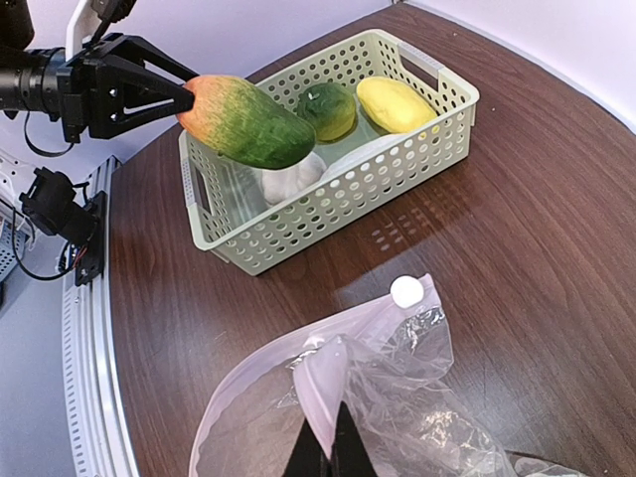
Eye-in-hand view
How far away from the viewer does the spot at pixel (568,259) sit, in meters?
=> 0.248 m.
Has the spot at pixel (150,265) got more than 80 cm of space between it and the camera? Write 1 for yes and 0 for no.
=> 0
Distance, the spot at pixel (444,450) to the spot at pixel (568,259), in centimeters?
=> 19.6 cm.
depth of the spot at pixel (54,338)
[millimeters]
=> 411 mm.
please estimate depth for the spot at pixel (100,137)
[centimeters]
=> 21.8 cm.
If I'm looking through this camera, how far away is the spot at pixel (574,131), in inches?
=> 12.1 in.
